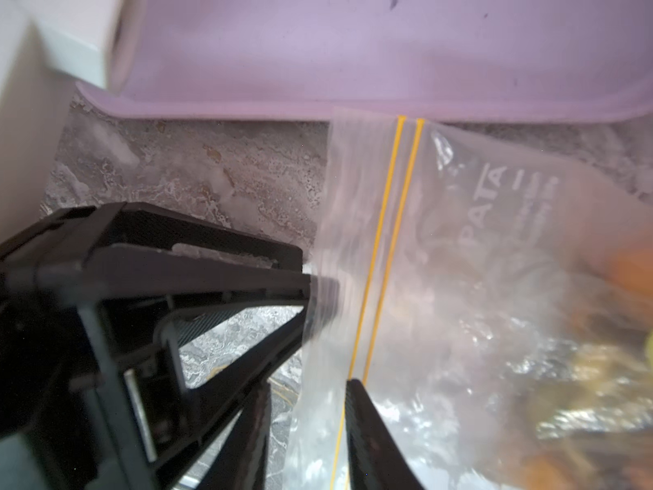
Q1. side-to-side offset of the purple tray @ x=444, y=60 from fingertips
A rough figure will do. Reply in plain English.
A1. The left-right offset of the purple tray @ x=444, y=60 with respect to the end effector is 0.06 m right.

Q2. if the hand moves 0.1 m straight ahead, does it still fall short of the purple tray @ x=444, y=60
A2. no

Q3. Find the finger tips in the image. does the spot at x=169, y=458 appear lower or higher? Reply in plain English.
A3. The spot at x=169, y=458 is lower in the image.

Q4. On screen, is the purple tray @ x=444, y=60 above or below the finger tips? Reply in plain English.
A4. In the picture, the purple tray @ x=444, y=60 is above the finger tips.

